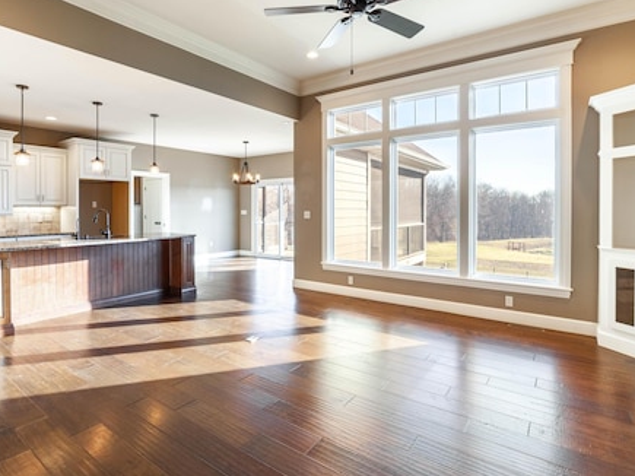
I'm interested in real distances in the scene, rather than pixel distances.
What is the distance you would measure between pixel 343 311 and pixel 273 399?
2306mm

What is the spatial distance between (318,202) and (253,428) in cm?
403

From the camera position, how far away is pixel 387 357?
348 cm

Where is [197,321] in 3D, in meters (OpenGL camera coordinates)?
(-1.44, -0.98, -4.31)

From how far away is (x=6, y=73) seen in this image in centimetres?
361

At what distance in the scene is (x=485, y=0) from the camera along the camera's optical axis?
366 cm

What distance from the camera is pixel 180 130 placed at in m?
6.71

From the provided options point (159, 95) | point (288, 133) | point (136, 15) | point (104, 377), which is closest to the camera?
point (104, 377)

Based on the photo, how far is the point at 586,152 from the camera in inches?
160

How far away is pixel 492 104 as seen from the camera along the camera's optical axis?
4.59m

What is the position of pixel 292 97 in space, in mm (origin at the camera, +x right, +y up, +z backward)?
(-431, 2330, -5838)

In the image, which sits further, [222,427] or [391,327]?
[391,327]

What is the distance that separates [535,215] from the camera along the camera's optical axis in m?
4.43

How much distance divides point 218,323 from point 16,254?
243cm

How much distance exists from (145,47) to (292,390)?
3676 mm

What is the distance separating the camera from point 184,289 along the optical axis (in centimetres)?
564

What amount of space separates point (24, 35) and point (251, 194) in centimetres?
756

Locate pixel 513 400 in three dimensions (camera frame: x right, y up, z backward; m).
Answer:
(1.35, -1.12, -2.80)

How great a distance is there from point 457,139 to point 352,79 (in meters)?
1.81

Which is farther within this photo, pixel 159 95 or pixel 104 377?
pixel 159 95

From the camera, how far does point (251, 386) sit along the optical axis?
2.86 metres

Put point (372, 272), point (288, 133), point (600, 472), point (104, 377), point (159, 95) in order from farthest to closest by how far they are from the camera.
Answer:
point (288, 133) > point (372, 272) > point (159, 95) > point (104, 377) > point (600, 472)

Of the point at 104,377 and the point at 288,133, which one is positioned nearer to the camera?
the point at 104,377
